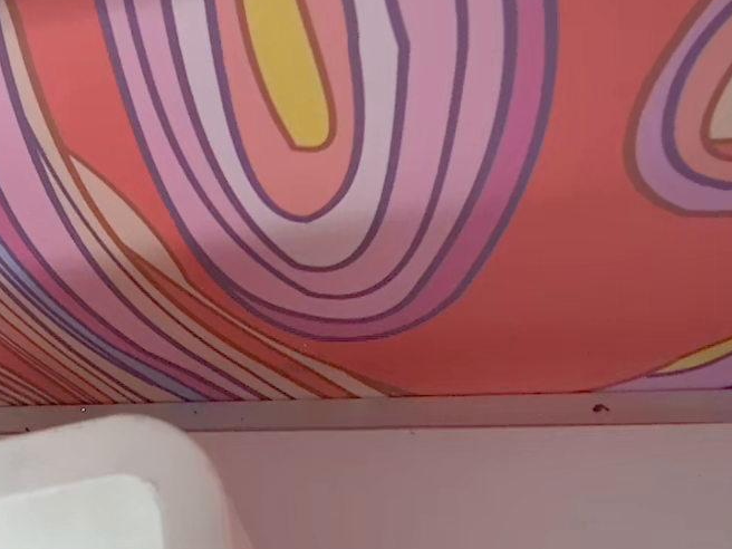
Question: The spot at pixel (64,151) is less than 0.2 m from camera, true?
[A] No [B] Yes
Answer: A

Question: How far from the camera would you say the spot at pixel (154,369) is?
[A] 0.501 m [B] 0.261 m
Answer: A

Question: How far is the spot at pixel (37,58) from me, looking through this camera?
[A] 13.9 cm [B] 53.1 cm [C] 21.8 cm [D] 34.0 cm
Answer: D

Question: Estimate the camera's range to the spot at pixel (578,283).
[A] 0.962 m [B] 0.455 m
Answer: B

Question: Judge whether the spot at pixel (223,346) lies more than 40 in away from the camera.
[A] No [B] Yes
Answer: A

